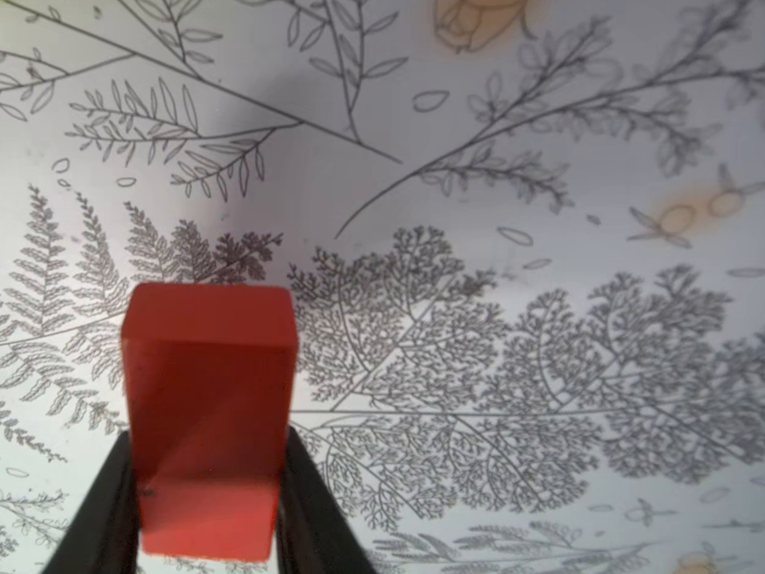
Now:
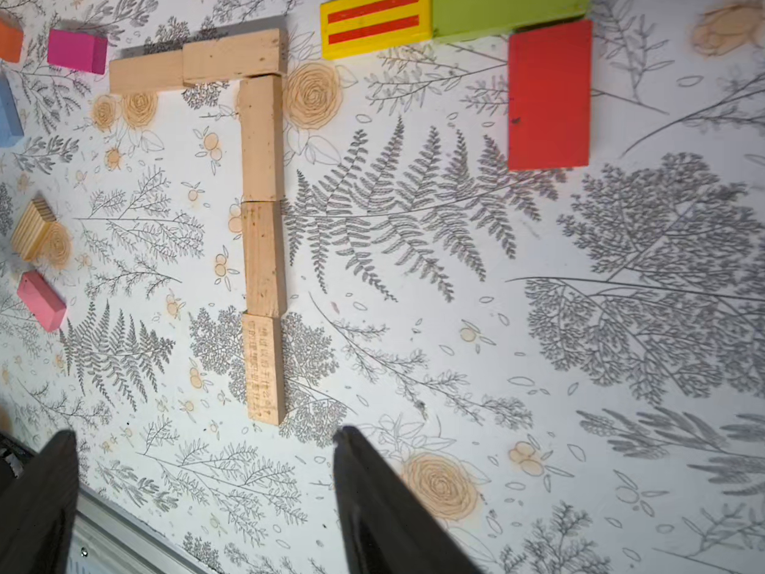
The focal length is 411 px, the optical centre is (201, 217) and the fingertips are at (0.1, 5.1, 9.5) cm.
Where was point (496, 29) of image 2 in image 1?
out of view
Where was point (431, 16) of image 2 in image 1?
out of view
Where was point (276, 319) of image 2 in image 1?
out of view
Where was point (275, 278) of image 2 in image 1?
out of view
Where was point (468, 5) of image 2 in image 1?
out of view
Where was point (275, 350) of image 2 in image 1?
out of view
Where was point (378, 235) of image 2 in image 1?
[6, 376]
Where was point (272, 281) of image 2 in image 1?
out of view
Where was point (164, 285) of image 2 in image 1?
out of view
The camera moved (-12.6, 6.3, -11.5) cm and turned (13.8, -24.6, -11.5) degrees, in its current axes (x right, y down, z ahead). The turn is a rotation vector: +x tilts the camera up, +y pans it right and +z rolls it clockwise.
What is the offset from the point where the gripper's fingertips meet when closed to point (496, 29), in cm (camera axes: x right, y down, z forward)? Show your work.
Same point in image 1: out of view, so can't triangulate
Estimated depth ≈ 19.9 cm
Right of the camera ≈ 14.3 cm
Down from the camera ≈ -8.5 cm
Offset = (right, down, depth) − fingertips = (14.3, -8.5, 19.9) − (0.1, 5.1, 9.5) = (14.2, -13.6, 10.4) cm
Would the fingertips close on that exact spot? no
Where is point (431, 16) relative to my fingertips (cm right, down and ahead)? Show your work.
Same point in image 1: out of view, so can't triangulate
Estimated depth ≈ 21.2 cm
Right of the camera ≈ 11.9 cm
Down from the camera ≈ -9.7 cm
Offset = (right, down, depth) − fingertips = (11.9, -9.7, 21.2) − (0.1, 5.1, 9.5) = (11.8, -14.8, 11.7) cm
Would the fingertips close on that exact spot? no
